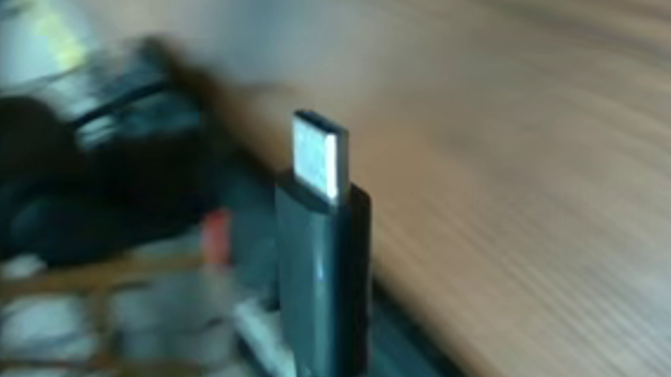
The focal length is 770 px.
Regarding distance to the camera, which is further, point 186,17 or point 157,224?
point 186,17

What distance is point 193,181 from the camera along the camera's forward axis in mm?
483

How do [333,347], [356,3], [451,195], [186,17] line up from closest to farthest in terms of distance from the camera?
[333,347]
[451,195]
[356,3]
[186,17]

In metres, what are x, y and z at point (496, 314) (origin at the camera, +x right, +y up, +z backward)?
(0.072, -0.056, -0.345)

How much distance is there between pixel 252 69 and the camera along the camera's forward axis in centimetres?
48.2

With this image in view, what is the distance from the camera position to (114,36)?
2.146ft

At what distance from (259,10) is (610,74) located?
0.244m

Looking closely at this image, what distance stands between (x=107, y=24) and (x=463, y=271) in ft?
1.440

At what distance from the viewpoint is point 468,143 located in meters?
0.346

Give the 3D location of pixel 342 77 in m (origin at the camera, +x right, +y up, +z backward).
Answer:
(0.004, 0.060, -0.411)

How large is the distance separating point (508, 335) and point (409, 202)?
81mm

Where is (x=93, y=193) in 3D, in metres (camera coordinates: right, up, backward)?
(-0.135, -0.002, -0.432)

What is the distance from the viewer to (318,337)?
3.35 inches

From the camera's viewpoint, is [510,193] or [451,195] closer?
[510,193]

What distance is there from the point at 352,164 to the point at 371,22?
7.7 cm

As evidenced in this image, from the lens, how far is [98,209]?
0.439 m

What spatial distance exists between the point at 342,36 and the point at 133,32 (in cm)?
27.6

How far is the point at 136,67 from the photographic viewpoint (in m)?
0.563

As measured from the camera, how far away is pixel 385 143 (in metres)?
0.391

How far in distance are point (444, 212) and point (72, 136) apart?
206mm

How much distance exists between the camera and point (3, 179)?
39.8 cm

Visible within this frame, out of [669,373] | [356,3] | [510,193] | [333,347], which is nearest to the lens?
[333,347]

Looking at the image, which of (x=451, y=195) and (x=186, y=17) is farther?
(x=186, y=17)
